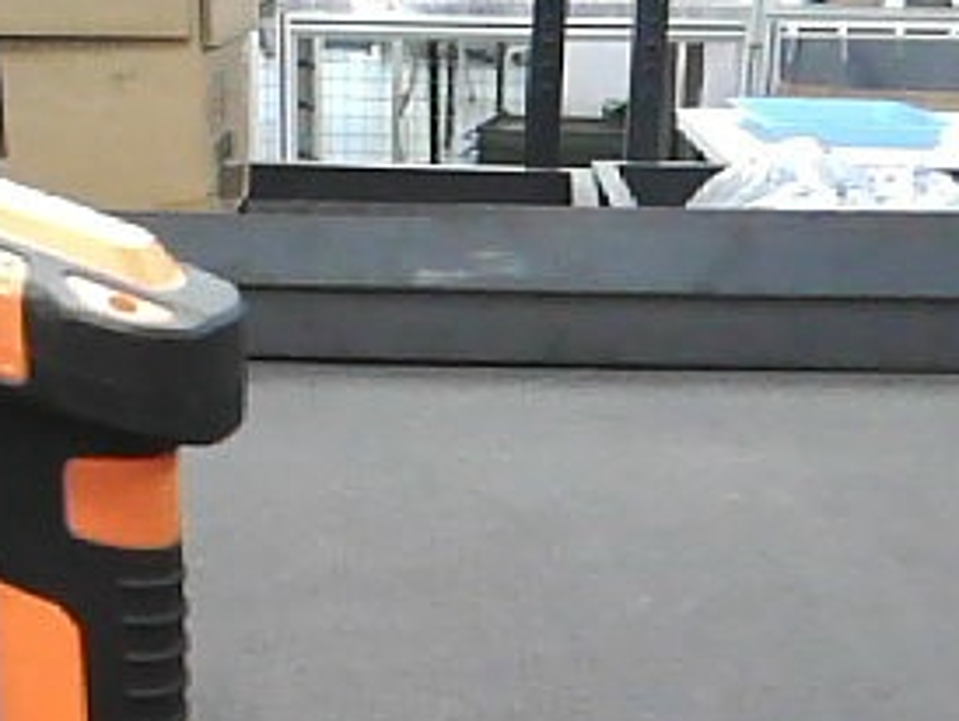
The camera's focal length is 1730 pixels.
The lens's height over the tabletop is 9.4 in.
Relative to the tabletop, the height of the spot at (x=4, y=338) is 5.9 in.
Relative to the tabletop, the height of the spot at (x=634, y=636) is 0.0 in.
